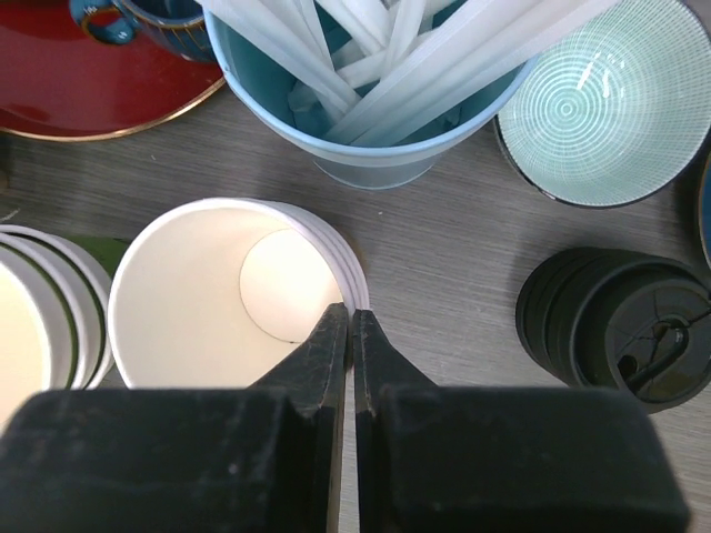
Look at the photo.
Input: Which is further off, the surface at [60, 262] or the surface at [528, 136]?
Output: I think the surface at [528, 136].
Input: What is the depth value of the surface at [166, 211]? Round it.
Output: Approximately 0.29 metres.
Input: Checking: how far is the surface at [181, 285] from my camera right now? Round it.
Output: Roughly 0.18 metres from the viewpoint.
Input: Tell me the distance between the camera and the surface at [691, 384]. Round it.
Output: It's 0.23 metres away.
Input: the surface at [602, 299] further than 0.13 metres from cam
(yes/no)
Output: Yes
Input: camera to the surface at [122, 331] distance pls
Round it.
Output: That's 0.15 metres.
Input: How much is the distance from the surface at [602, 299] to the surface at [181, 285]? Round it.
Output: Best guess: 0.20 metres.
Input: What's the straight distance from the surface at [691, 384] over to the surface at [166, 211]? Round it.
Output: Around 0.33 metres.
